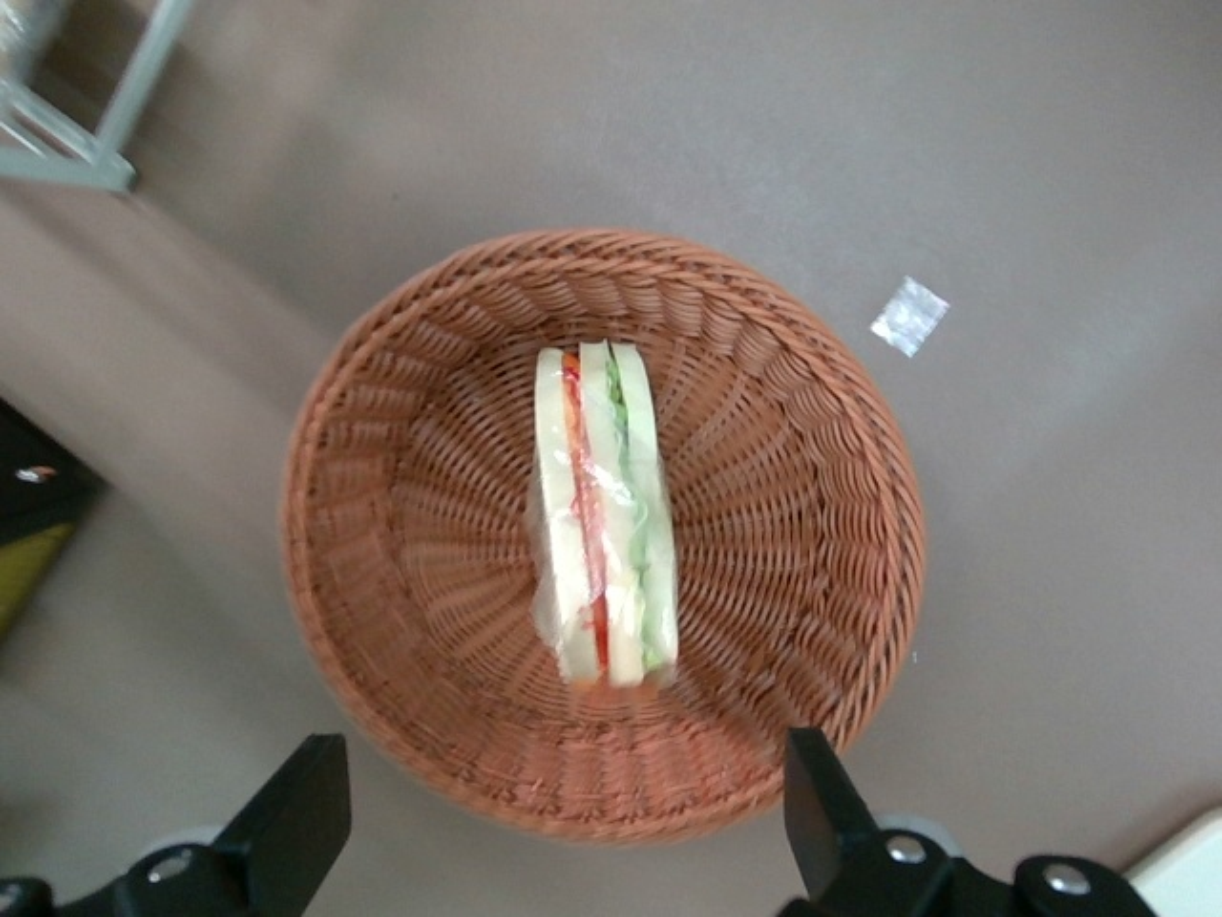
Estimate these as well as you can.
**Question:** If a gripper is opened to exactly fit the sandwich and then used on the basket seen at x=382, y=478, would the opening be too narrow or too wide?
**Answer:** too narrow

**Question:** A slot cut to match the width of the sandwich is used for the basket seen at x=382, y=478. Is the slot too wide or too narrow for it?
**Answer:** too narrow

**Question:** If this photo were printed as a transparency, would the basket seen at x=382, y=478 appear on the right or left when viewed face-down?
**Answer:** right

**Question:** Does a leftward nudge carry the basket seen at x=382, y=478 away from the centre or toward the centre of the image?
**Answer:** away from the centre

